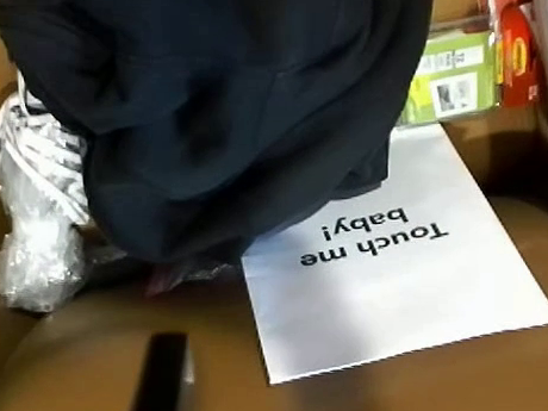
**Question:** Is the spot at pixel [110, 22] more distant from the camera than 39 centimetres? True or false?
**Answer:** true

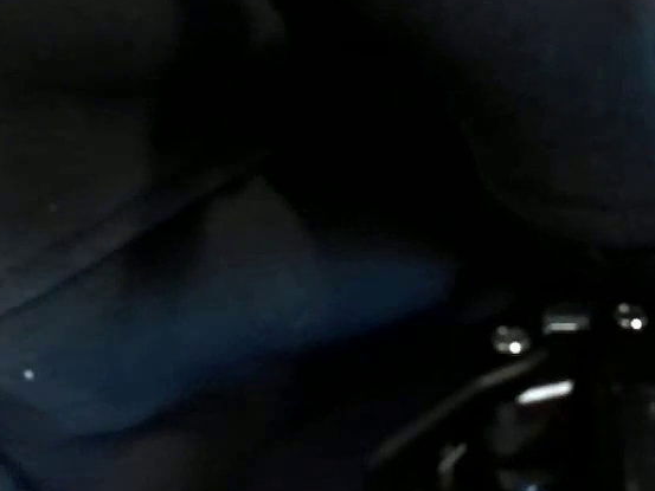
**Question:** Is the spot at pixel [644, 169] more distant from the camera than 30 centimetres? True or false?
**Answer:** false

